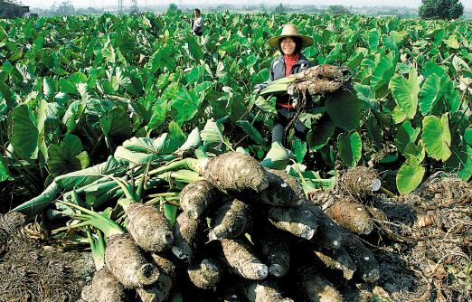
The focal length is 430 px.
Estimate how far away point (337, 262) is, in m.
2.12
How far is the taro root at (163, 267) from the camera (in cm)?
190.7
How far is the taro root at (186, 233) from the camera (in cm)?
193.8
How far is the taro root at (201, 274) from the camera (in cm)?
192.8
